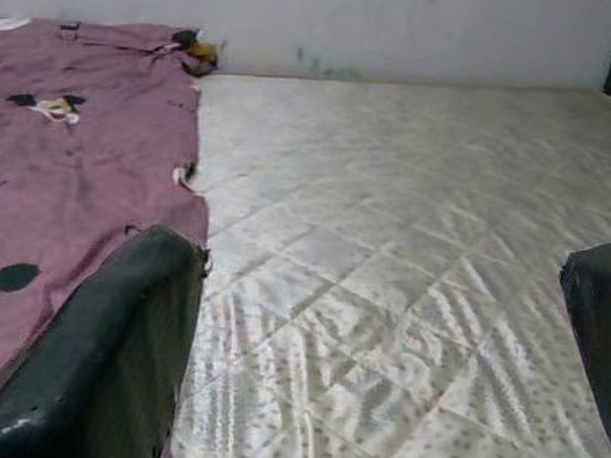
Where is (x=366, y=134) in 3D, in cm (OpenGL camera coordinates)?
(12.4, 19.2, -110.6)

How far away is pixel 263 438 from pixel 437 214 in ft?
1.59

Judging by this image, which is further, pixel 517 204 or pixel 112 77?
pixel 112 77

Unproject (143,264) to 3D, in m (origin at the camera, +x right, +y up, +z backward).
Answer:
(-0.023, -0.005, -0.081)

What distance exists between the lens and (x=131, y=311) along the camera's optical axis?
72 mm

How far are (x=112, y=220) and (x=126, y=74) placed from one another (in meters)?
0.52

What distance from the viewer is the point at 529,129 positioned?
1198mm

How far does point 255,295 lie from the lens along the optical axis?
26.53 inches

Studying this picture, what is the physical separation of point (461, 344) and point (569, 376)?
12.2cm

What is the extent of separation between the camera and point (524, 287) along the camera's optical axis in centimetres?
72.5

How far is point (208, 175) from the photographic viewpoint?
0.91 metres

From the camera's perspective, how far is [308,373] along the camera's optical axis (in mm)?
576

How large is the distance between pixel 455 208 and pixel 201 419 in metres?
0.54

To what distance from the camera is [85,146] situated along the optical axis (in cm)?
91.1

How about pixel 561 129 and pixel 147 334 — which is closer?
pixel 147 334

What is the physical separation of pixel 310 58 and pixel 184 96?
0.37m

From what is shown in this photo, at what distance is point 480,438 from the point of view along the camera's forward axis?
51.9 cm

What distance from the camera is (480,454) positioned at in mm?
505

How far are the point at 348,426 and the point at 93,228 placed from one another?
41.9 cm

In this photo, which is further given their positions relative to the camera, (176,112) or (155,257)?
(176,112)

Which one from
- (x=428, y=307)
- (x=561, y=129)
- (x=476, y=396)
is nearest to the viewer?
(x=476, y=396)

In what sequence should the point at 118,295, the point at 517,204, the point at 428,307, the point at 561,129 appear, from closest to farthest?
the point at 118,295, the point at 428,307, the point at 517,204, the point at 561,129

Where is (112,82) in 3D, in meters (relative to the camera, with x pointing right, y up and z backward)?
(-0.379, 0.289, -1.115)
